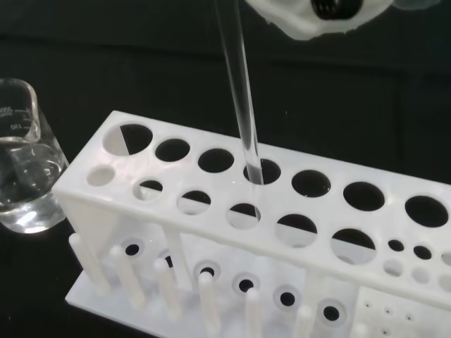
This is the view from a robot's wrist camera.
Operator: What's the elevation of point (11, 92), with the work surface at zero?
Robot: 8.8 cm
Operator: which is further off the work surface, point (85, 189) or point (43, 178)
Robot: point (85, 189)
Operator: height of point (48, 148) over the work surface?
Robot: 6.6 cm
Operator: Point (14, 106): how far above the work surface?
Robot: 7.5 cm
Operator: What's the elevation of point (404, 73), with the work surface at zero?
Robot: 0.0 cm
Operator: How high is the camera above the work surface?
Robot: 27.7 cm
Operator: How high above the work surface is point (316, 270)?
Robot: 8.2 cm
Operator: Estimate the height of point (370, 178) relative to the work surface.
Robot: 8.8 cm
